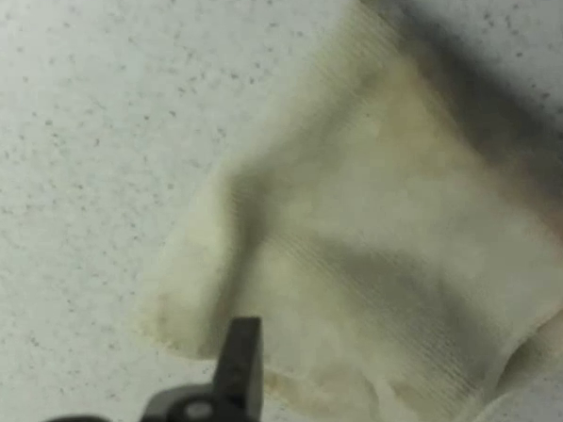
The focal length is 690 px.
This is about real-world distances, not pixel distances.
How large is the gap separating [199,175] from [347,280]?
0.067 m

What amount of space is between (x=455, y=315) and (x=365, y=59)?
0.100 metres

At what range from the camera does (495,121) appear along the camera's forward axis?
0.733 ft

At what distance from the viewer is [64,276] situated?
0.285m

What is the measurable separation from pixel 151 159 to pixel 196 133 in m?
0.021

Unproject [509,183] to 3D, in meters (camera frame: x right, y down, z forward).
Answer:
(0.076, -0.009, 0.229)

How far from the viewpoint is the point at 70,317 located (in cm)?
29.3

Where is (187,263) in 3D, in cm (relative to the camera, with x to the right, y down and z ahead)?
(-3.2, 1.8, 23.8)

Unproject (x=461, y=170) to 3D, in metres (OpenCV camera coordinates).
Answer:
(0.060, -0.013, 0.229)

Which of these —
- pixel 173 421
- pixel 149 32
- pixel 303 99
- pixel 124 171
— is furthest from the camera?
pixel 124 171

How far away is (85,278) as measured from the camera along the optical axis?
0.284 meters

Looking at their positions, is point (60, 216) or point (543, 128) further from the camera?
point (60, 216)

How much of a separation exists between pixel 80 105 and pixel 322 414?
0.517 ft

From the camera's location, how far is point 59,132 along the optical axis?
258mm

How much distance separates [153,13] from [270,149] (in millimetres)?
61

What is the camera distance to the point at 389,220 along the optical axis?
0.803 feet

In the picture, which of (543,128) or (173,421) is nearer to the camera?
(173,421)

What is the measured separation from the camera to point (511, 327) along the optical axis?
0.830ft

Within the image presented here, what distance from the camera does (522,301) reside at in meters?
0.251

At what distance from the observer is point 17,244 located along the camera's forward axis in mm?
280

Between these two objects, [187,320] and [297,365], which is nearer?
[187,320]

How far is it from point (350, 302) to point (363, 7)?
0.335 ft

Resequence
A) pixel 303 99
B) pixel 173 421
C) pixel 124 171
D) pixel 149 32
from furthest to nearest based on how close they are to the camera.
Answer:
pixel 124 171 → pixel 149 32 → pixel 303 99 → pixel 173 421
